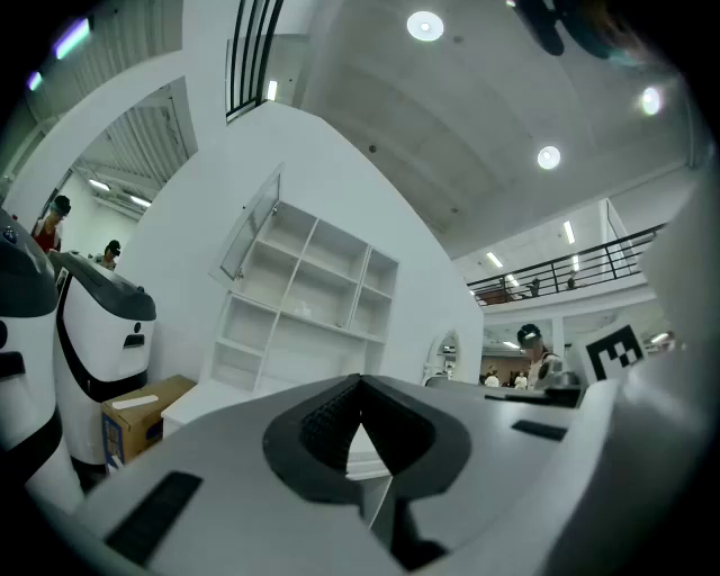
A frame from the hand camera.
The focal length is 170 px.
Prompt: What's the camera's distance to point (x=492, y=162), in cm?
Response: About 294.6 cm.

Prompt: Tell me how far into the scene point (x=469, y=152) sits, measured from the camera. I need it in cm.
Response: 297.9 cm.

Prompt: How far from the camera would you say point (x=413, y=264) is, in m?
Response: Approximately 1.760 m.

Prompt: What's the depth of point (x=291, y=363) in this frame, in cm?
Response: Somewhere near 107.1 cm.

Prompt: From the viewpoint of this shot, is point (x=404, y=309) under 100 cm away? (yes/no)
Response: no

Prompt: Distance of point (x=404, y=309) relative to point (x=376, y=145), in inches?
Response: Looks like 169.7 in.

